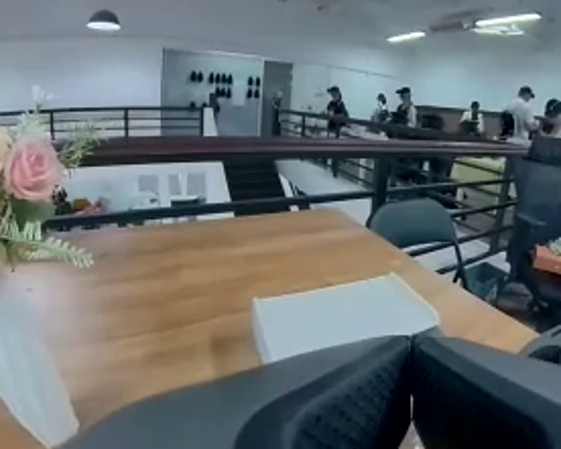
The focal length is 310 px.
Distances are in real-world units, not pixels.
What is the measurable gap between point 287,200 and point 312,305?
75.9 centimetres

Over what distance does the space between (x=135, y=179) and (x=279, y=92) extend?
10.092 feet

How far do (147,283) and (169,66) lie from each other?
20.839ft

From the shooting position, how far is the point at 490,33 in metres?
4.109

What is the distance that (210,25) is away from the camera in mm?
5651

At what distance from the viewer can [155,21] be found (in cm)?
538.2

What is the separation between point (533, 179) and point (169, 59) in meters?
6.496

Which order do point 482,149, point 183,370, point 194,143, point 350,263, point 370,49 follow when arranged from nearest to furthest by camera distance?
point 183,370, point 350,263, point 194,143, point 482,149, point 370,49

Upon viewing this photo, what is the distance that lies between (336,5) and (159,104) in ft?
13.352

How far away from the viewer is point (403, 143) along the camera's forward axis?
1.335 m

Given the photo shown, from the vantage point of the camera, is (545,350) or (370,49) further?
(370,49)

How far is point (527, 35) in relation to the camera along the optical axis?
3580 mm

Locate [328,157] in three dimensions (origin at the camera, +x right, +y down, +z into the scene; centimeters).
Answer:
(17.5, -25.9, 117.7)

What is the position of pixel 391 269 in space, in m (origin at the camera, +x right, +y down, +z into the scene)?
(0.263, 0.115, 0.722)

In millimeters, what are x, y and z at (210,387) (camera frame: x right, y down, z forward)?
(-20, 42, 83)

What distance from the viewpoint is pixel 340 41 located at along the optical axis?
5832mm

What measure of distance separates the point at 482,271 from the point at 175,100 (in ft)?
20.587

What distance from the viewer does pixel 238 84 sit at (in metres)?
6.294

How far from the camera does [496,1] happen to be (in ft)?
11.373

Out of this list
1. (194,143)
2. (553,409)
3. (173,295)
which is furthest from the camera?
(194,143)

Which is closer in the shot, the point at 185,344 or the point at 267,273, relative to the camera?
the point at 185,344

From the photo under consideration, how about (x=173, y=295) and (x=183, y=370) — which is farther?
(x=173, y=295)

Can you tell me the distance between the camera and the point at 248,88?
6338 millimetres
